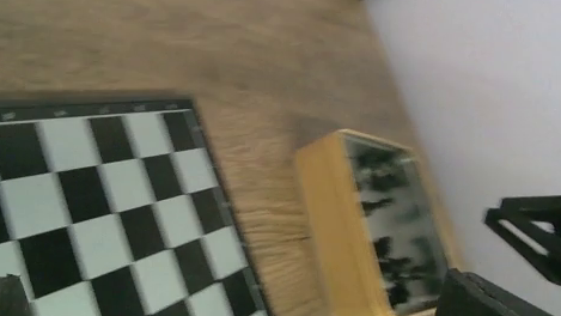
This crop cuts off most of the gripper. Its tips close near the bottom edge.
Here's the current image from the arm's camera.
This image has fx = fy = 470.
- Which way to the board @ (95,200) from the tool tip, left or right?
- Left, that's it.
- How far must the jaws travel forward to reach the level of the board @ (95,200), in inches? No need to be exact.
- Around 6 inches to go.
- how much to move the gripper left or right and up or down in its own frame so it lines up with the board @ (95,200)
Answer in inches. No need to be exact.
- The gripper should go 3 inches to the left and 3 inches down.
